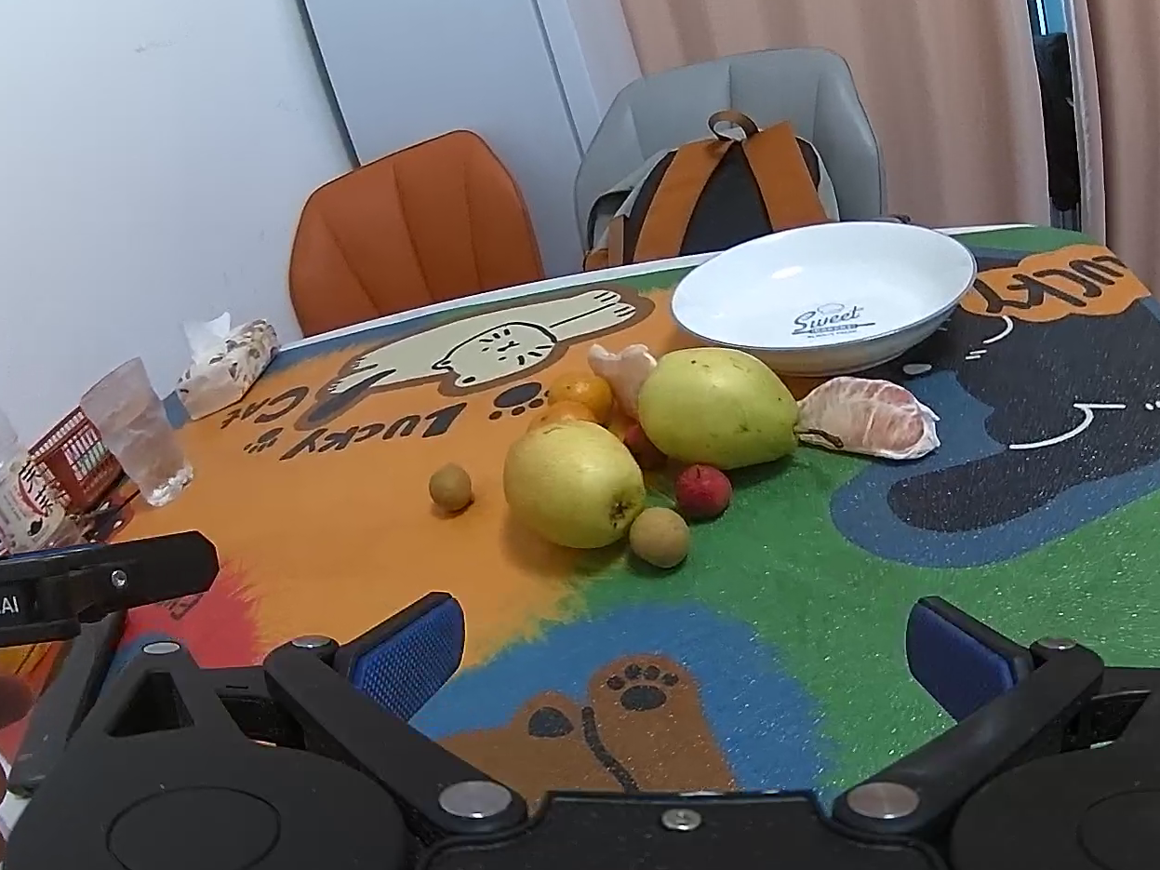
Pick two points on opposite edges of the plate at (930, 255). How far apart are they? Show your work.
Physical span ≈ 19.5 cm
Edge pixels: (678, 322), (975, 277)
Span in pixels = √((975 − 678)² + (322 − 277)²) = 300 px
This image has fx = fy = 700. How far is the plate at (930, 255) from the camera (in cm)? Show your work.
Depth = focal length × physical span / span in pixels = 700 × 19.5 / 300 = 45.5 cm
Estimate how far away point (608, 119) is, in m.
1.007
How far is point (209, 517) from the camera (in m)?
0.473
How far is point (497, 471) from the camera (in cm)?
42.3
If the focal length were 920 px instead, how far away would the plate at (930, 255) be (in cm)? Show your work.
Depth = focal length × physical span / span in pixels = 920 × 19.5 / 300 = 59.8 cm
